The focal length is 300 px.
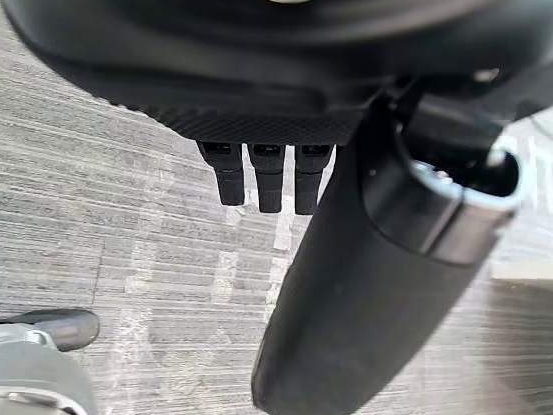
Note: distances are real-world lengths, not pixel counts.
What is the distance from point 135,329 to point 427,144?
0.616 metres

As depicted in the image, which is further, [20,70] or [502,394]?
[502,394]

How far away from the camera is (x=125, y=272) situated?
1.804 feet

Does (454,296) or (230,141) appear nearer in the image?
(454,296)

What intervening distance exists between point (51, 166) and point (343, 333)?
2.027ft

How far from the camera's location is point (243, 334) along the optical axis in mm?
612

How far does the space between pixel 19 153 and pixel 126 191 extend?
6.47 inches

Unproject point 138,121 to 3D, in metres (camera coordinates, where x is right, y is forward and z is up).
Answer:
(-0.260, 0.599, 0.162)

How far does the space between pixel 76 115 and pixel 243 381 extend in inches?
23.32

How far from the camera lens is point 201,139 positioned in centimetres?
8.6

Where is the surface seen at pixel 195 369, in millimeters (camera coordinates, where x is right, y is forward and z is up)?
(-157, 570, -316)

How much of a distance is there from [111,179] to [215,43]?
59.2 cm

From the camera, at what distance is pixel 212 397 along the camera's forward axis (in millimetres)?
573

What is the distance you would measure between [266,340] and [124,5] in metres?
0.079

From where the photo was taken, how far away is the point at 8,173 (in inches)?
19.98

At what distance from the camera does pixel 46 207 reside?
519 mm

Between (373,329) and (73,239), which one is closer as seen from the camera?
(373,329)

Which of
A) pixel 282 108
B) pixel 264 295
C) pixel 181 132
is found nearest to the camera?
pixel 282 108

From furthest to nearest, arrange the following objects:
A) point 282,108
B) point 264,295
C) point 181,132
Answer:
point 264,295, point 181,132, point 282,108

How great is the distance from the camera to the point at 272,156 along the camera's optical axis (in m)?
0.135

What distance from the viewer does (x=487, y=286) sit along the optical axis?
0.953 meters

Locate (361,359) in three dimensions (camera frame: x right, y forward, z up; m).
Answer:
(0.020, 0.065, -0.035)

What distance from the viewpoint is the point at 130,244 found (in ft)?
1.830
